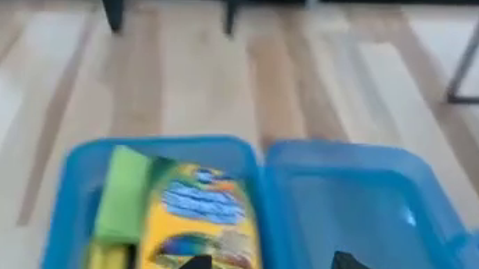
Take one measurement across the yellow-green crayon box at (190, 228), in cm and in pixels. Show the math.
Physical span: about 6.8 cm
Edge pixels: (145, 222), (257, 239)
Apparent span = sqrt((257 - 145)^2 + (239 - 222)^2) = 113 px
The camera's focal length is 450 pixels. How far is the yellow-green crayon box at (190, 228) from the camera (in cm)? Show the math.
Depth = focal length * physical span / apparent span = 450 * 6.8 / 113 = 27.1 cm
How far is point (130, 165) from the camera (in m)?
0.331
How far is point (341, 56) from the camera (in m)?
0.510
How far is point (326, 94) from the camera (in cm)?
45.8
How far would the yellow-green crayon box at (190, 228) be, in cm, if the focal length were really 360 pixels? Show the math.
Depth = focal length * physical span / apparent span = 360 * 6.8 / 113 = 21.7 cm
